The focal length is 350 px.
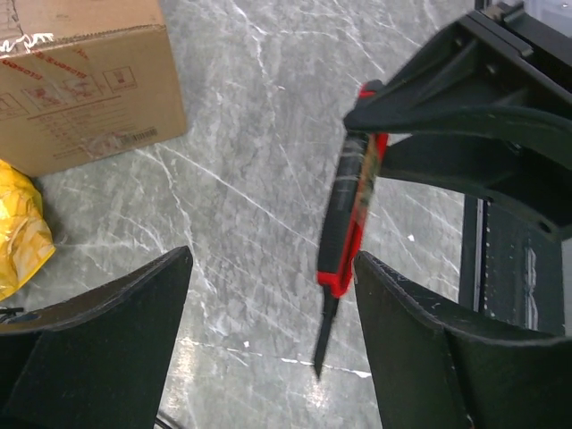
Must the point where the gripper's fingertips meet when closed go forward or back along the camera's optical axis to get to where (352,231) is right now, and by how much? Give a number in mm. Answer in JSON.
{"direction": "forward", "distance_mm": 50}

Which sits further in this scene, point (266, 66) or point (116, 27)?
point (266, 66)

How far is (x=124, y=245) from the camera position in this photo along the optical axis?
394 mm

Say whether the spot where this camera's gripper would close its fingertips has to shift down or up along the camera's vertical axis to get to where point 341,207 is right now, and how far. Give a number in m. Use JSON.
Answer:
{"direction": "up", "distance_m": 0.023}

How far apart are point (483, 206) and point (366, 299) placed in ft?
1.44

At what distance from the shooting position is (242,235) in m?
0.42

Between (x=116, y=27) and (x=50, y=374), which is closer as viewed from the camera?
(x=50, y=374)

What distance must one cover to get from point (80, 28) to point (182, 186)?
0.667 ft

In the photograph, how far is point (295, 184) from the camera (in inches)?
17.50

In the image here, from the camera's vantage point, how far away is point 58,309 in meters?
0.08

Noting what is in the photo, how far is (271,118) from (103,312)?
0.41 meters

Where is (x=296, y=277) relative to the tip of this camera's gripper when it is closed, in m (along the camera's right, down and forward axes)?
(0.020, 0.055, 0.269)

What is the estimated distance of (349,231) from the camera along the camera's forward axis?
19.5 cm

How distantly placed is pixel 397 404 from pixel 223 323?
1.063ft

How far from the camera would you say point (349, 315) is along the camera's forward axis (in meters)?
0.42

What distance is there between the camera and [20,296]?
0.36 meters

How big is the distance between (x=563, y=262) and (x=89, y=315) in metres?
0.59

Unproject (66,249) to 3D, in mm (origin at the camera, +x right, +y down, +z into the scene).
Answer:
(-241, 37, 383)

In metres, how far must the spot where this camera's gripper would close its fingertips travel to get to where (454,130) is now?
0.11

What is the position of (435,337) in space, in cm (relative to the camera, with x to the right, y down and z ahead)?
(3.0, 2.4, 6.9)

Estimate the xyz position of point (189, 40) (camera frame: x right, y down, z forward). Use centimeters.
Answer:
(-12.9, -23.7, 46.6)

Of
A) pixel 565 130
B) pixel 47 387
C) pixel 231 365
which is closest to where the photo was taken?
pixel 47 387

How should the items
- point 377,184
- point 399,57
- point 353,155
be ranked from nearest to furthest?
point 353,155 → point 377,184 → point 399,57

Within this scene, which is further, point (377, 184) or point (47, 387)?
point (377, 184)

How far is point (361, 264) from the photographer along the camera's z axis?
139 mm

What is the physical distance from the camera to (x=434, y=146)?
22.6cm

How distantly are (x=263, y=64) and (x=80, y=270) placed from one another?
34.4 centimetres
